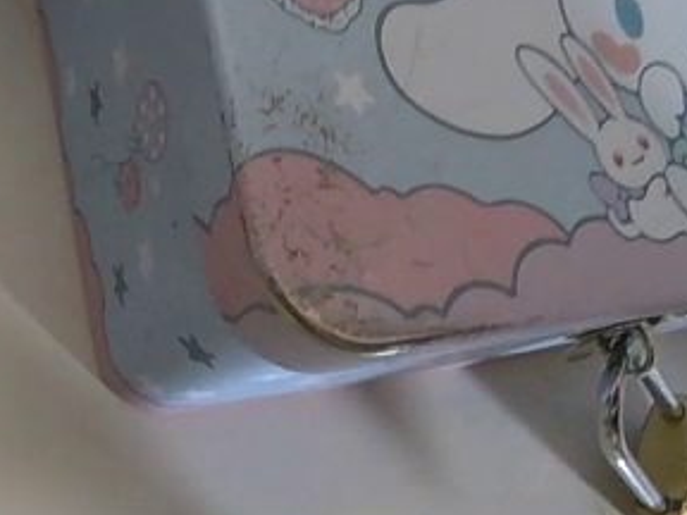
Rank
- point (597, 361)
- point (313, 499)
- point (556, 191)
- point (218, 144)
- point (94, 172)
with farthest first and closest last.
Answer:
point (597, 361)
point (313, 499)
point (94, 172)
point (556, 191)
point (218, 144)

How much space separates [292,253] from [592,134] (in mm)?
55

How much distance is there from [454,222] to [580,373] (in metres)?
0.12

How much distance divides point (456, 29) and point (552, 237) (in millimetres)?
31

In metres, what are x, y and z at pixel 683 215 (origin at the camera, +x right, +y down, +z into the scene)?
(0.050, -0.006, 0.145)

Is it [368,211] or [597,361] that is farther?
[597,361]

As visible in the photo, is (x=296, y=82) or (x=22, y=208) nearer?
(x=296, y=82)

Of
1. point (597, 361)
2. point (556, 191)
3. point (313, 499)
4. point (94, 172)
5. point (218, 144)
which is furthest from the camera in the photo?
point (597, 361)

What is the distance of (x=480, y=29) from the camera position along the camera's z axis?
135 millimetres

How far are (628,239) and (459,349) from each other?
0.03m

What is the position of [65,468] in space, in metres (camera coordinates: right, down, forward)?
(-0.049, 0.037, 0.160)

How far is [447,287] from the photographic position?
0.12m

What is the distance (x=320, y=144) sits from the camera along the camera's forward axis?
4.54 inches

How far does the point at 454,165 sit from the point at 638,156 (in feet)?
0.11

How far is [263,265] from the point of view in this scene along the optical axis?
107 mm

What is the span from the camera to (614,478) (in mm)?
224

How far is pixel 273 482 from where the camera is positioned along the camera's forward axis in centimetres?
17.9

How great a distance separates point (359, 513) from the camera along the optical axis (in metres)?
0.19

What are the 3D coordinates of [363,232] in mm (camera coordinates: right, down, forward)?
(2, -3, 115)

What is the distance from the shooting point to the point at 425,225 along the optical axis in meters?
0.12

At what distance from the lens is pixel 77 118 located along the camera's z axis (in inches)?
6.47

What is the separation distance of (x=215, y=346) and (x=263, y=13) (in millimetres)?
44

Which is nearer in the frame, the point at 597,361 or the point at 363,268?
the point at 363,268
